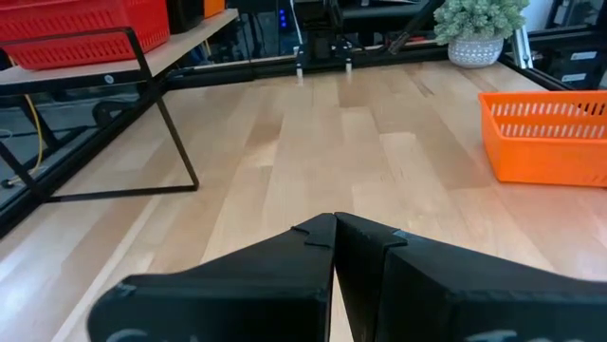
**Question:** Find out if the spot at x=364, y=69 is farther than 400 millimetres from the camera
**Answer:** yep

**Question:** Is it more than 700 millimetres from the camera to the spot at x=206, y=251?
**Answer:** nope

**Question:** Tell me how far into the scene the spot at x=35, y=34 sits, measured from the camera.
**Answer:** It's roughly 290 millimetres from the lens.

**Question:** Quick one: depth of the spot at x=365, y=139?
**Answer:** Close to 422 millimetres.

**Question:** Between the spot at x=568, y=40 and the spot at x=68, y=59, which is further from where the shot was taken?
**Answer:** The more distant is the spot at x=568, y=40.

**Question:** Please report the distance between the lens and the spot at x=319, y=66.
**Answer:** Estimated at 669 millimetres.

